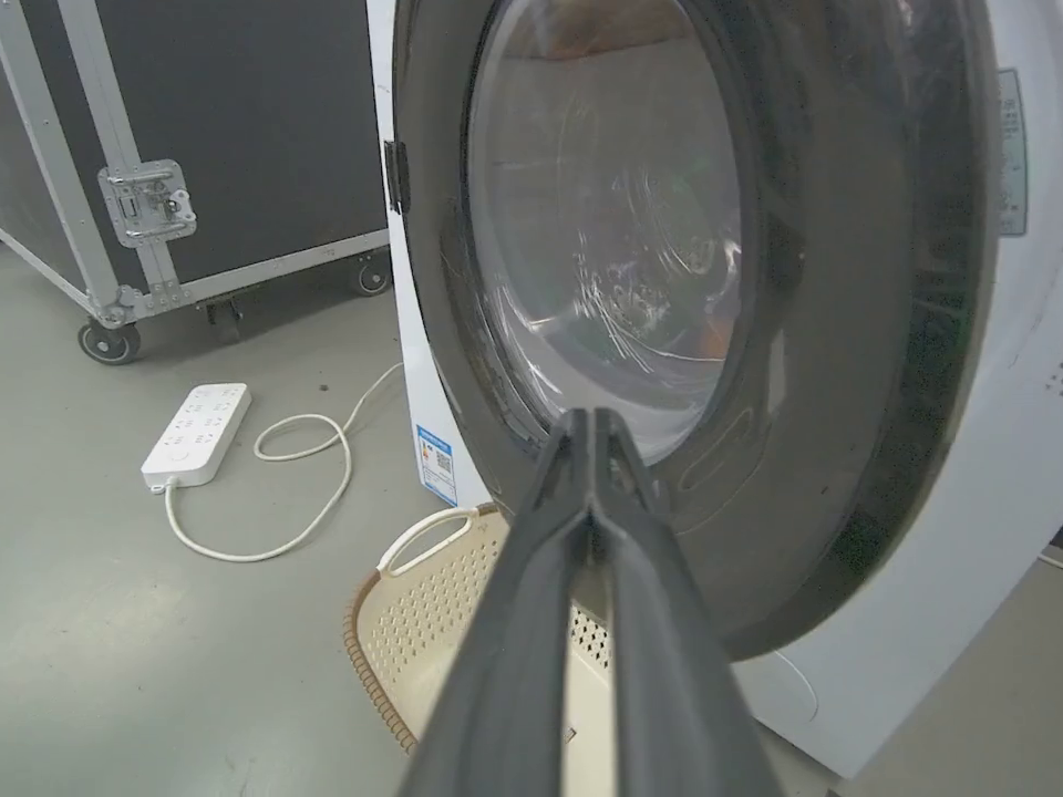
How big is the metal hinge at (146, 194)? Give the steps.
Physical size ~ 12.1 cm
Edge pixels: (138, 166), (160, 241)
Size in the image = sqrt((160 - 138)**2 + (241 - 166)**2) = 78 px
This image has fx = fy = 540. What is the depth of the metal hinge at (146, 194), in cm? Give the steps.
Depth = focal length * physical size / size in the image = 540 * 12.1 / 78 = 83.8 cm
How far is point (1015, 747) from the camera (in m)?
0.552
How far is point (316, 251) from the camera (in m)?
1.176
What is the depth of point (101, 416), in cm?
92.9
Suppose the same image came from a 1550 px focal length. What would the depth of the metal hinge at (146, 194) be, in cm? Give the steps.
Depth = focal length * physical size / size in the image = 1550 * 12.1 / 78 = 240.4 cm
